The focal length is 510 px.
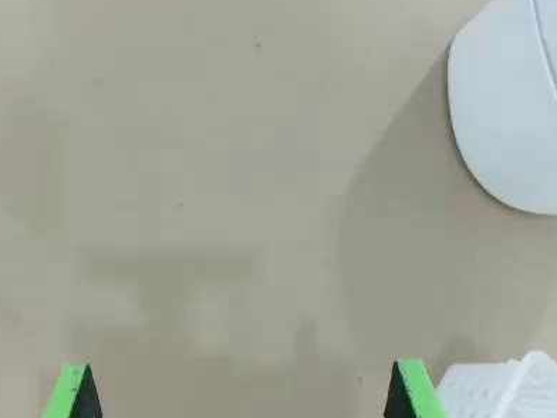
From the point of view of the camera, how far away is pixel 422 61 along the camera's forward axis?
0.973 ft

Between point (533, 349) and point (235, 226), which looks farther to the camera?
point (533, 349)

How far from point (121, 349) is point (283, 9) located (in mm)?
203

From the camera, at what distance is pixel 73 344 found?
22.6 cm

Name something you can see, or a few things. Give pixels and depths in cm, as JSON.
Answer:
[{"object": "round white tub", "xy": [536, 91], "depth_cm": 21.8}]

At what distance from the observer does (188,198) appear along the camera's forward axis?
25.1 centimetres

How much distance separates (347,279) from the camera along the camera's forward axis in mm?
262

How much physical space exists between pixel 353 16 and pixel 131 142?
5.87 inches

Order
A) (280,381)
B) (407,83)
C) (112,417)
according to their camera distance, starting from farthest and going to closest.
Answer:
(407,83) > (280,381) > (112,417)

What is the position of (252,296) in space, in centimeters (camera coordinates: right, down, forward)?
(-1.3, 4.3, 25.0)

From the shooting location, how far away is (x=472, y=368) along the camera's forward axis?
0.246 metres

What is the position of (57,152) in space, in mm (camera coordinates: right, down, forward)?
(-109, -29, 240)

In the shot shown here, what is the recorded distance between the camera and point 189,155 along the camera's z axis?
10.03 inches

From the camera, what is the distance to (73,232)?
0.773ft

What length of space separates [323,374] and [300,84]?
0.153 metres

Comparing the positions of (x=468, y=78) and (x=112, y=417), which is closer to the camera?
(x=112, y=417)

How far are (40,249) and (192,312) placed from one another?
0.263ft

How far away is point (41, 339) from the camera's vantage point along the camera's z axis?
22.3 centimetres
